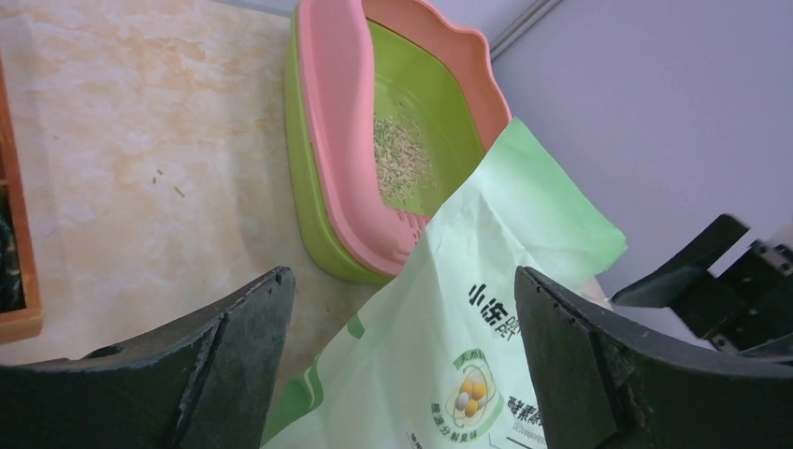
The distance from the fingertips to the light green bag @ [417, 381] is 0.079 meters.
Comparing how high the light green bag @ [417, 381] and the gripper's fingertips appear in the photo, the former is lower.
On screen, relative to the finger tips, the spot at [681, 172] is higher.
